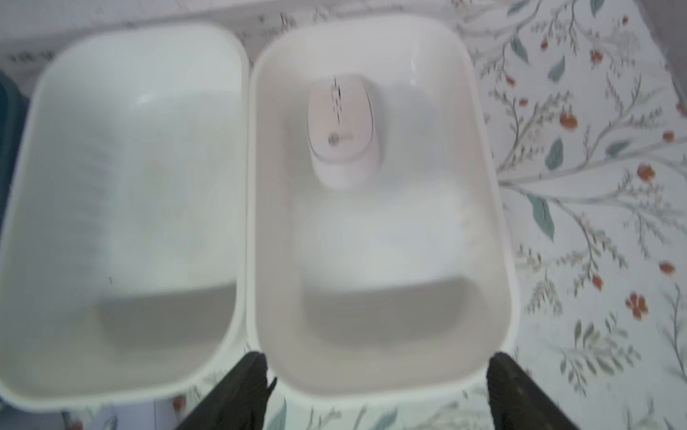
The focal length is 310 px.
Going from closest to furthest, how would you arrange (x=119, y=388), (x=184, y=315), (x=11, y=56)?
1. (x=119, y=388)
2. (x=184, y=315)
3. (x=11, y=56)

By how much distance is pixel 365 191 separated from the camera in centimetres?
27.1

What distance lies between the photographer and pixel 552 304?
0.233 metres

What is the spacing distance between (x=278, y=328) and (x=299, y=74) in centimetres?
19.2

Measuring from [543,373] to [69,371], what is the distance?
336 millimetres

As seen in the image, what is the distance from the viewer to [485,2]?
297mm

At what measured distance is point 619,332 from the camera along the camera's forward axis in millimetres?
222

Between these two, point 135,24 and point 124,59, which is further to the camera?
point 135,24

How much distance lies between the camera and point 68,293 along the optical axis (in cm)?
26.8

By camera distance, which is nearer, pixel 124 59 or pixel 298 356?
pixel 298 356

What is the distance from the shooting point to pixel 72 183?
27.7 cm

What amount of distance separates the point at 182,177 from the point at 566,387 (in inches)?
14.13

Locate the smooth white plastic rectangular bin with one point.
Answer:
(484, 211)

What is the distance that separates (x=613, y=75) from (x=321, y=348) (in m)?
0.349

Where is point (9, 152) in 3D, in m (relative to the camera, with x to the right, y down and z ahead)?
(-0.248, -0.045, 0.261)

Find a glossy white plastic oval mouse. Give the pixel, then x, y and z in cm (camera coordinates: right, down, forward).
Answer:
(344,135), at (0.3, -6.0, 24.9)

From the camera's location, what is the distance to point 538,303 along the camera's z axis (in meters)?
0.234

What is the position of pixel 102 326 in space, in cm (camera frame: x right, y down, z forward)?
(-19.3, 8.3, 28.1)

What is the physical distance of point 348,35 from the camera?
0.859ft
